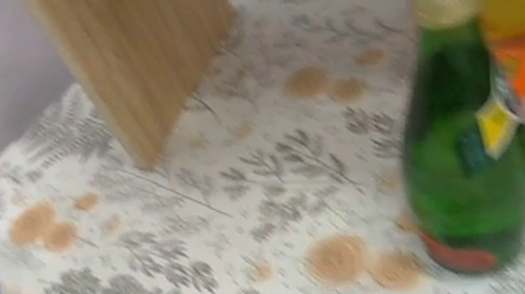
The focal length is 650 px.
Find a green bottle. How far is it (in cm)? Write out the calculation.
Pixel: (466, 142)
Opposite edges: (408, 115), (520, 115)
Apparent span = 520 - 408 = 112 px
True span ≈ 5.0 cm
Depth = focal length * true span / apparent span = 650 * 5.0 / 112 = 29.0 cm
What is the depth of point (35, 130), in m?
0.655
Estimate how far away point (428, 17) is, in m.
0.264
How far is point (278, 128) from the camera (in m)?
0.518
